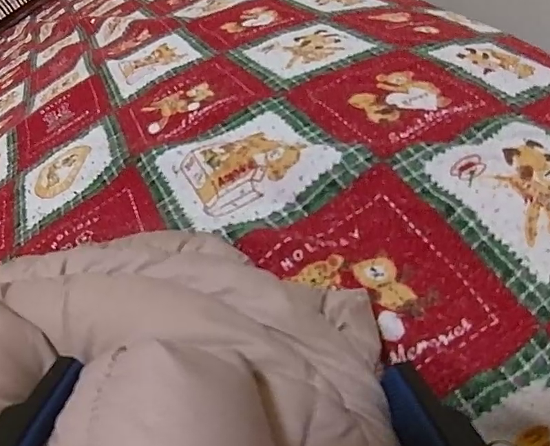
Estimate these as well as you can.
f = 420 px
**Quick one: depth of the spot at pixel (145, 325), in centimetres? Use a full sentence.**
The depth of the spot at pixel (145, 325) is 10.4 centimetres.

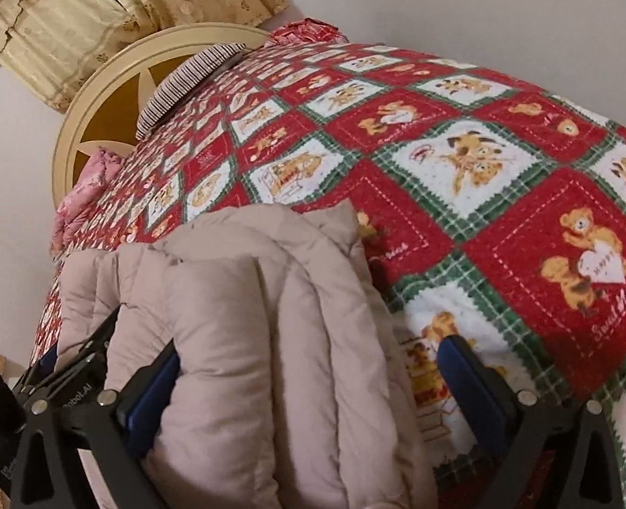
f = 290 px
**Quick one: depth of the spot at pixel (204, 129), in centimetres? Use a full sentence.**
The depth of the spot at pixel (204, 129) is 53.2 centimetres.

